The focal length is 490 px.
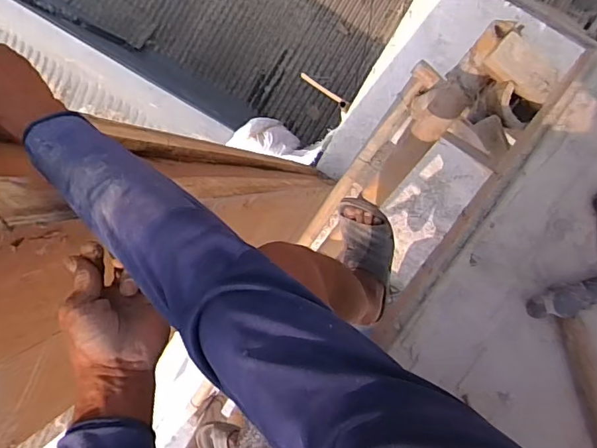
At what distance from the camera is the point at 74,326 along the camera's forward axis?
42.5 cm

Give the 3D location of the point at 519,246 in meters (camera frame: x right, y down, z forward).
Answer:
(0.224, 0.023, 0.483)

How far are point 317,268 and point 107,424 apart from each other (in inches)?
11.00

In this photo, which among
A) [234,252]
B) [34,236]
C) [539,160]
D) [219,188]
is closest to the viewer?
[234,252]

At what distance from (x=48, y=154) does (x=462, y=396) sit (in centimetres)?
46.4

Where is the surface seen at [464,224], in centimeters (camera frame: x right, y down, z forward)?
(17.9, 0.1, 51.9)

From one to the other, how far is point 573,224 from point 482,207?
0.289 feet

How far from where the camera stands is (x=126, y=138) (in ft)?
2.966

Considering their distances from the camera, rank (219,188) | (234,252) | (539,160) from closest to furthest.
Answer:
1. (234,252)
2. (539,160)
3. (219,188)

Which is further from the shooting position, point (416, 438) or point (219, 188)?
point (219, 188)

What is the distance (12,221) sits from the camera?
15.44 inches

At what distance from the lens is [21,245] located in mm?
412

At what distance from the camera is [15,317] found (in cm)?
48.0

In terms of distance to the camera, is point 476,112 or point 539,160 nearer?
point 539,160

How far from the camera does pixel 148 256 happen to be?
1.199 feet

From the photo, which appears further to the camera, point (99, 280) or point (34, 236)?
point (99, 280)

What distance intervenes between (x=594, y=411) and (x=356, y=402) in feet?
1.170

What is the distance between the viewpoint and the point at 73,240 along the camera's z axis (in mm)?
476

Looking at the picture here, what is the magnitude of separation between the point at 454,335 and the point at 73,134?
0.414m

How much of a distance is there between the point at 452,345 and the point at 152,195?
0.338 meters

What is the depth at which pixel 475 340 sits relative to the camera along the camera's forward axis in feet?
1.659

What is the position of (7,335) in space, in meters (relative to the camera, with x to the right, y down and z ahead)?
(-0.277, 0.107, 0.490)

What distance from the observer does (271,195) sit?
4.002ft
